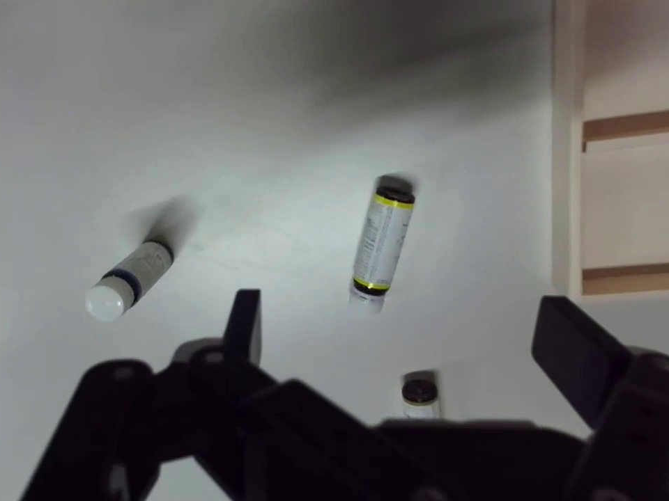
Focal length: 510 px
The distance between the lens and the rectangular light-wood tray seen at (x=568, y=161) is 290 mm.
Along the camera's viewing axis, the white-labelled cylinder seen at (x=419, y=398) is 346 mm out.
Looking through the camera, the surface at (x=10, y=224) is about 333 mm away.
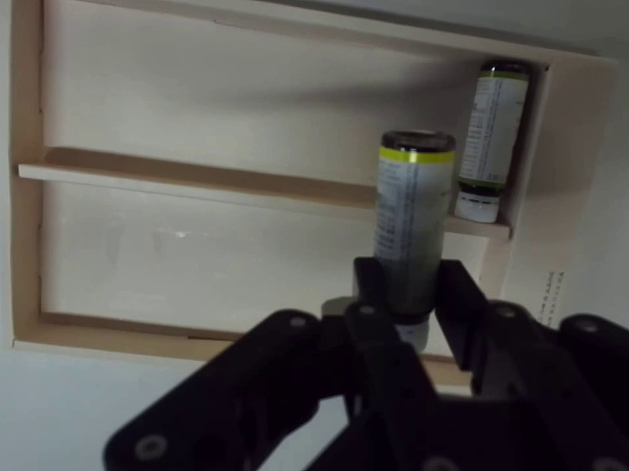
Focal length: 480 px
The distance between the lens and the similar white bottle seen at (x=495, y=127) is 233 mm.
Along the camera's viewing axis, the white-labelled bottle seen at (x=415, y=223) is 152 mm out.
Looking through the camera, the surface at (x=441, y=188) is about 150 mm away.
